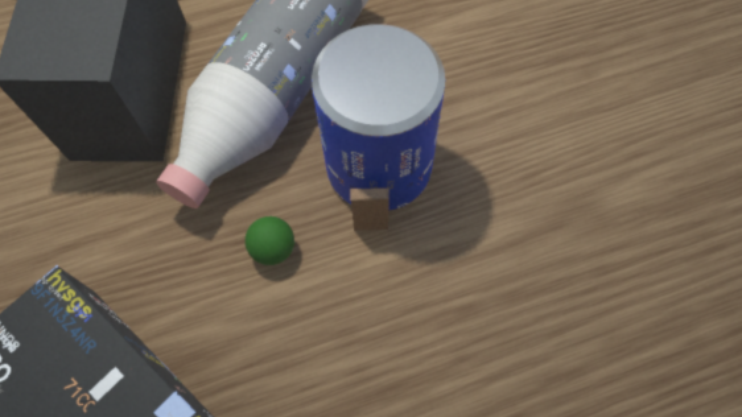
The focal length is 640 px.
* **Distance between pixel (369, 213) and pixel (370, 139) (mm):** 73 mm
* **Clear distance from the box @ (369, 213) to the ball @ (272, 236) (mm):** 39 mm
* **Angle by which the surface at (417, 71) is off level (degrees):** 0 deg
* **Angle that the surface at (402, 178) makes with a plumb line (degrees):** 0 deg
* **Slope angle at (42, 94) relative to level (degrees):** 90 deg
